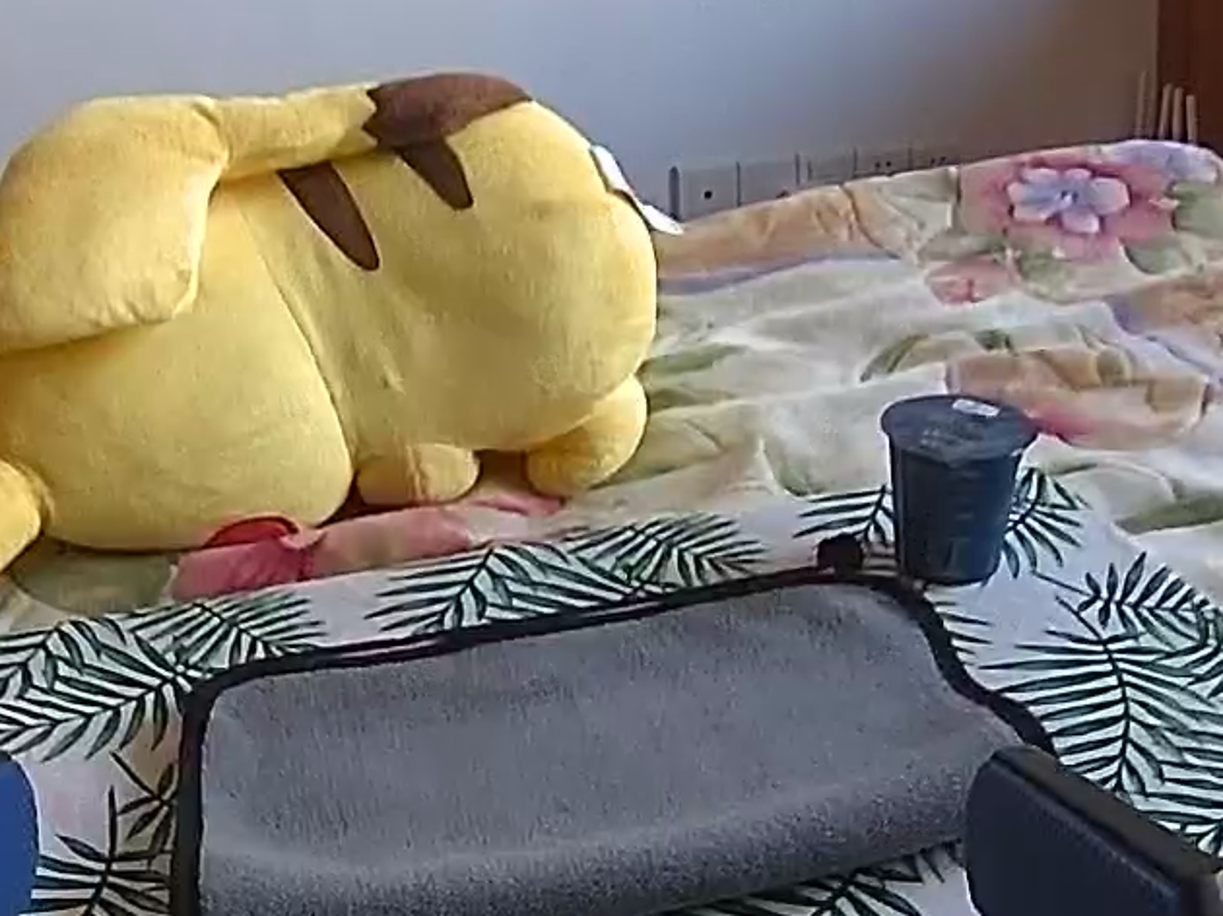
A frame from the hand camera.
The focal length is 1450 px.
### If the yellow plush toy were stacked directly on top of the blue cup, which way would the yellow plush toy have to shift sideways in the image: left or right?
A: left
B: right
B

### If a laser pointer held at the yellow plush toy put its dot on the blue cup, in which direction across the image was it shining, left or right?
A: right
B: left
A

